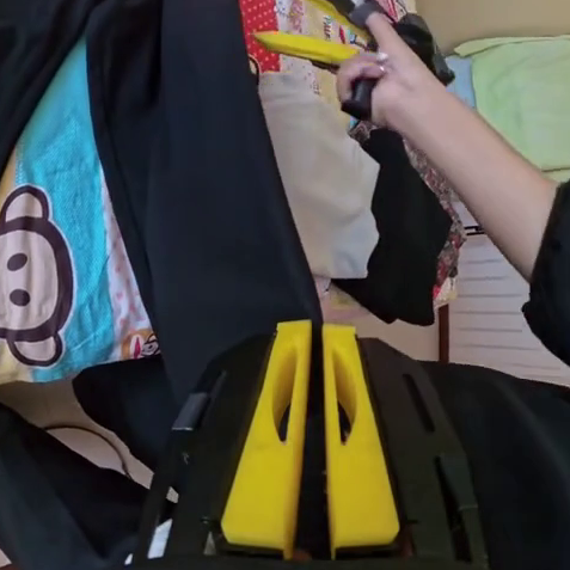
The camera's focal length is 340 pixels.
**what is distance of pixel 513,104 to the camera
(Unit: cm) Use a full sentence.**
The distance between the camera and pixel 513,104 comes out to 170.1 cm.

**Taking depth into account, what's the distance between pixel 74,216 and pixel 43,154, in cm? Use a full sentence.**
Pixel 74,216 and pixel 43,154 are 10.6 cm apart.

**Depth check: which is nearer the camera, the cartoon-print bedspread at 37,274 or pixel 282,72? Use a full sentence.**
In the comparison between the cartoon-print bedspread at 37,274 and pixel 282,72, the closer to the camera is the cartoon-print bedspread at 37,274.

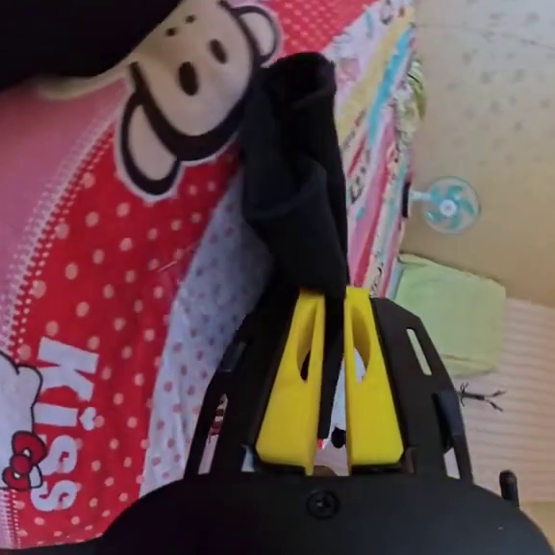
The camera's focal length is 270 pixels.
**what is distance of pixel 536,128 to the camera
(Unit: cm) Use a full sentence.**
The distance between the camera and pixel 536,128 comes out to 96.0 cm.

**Taking depth into account, what's the distance between pixel 488,429 and pixel 493,440, in cm? Use a full sentence.**
Pixel 488,429 and pixel 493,440 are 15.9 cm apart.

**Depth check: which is nearer the camera, pixel 487,432 or pixel 122,328? Use a full sentence.**
In the comparison between pixel 487,432 and pixel 122,328, the closer to the camera is pixel 122,328.

